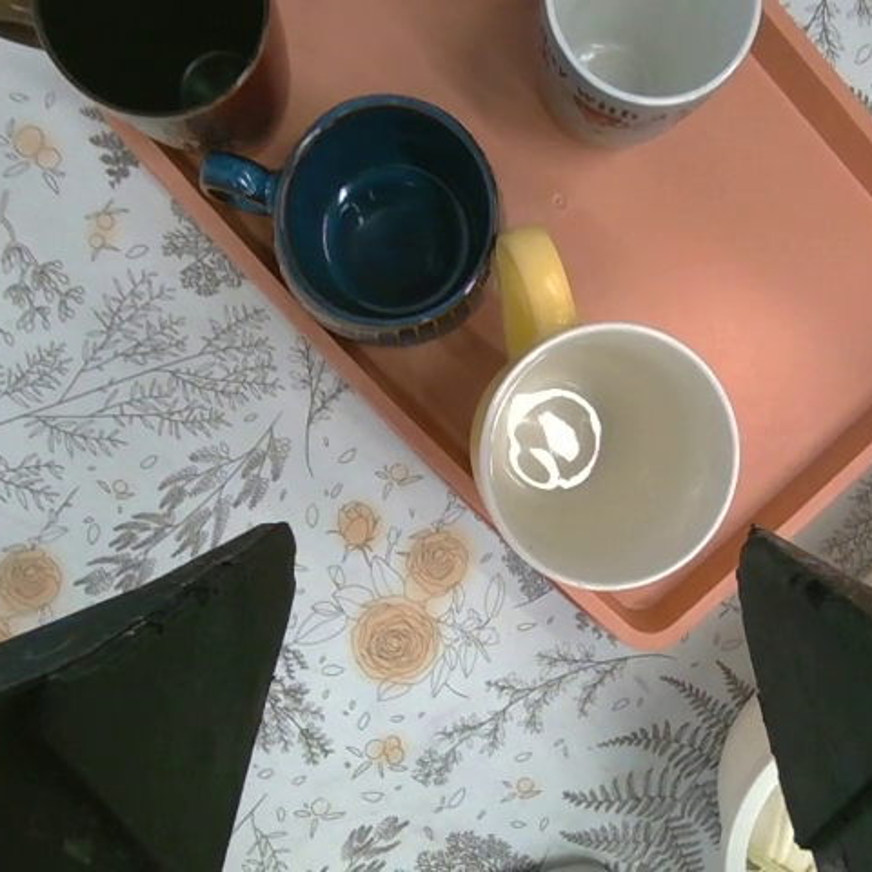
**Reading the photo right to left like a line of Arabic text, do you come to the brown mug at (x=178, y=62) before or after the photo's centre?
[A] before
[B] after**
B

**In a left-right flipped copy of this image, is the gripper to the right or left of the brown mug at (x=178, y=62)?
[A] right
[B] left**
B

